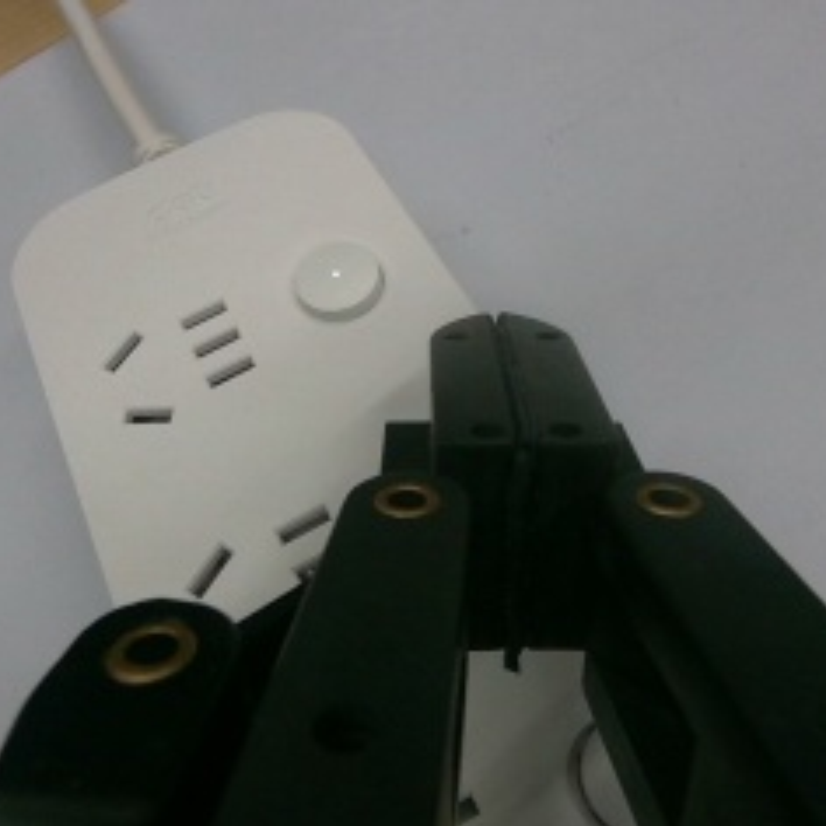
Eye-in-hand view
**is a 3cm opening between the fingers too small for the round switch? (yes/no)**
no

**What horizontal direction, left or right, takes the white power strip to the round switch in this picture?**
right

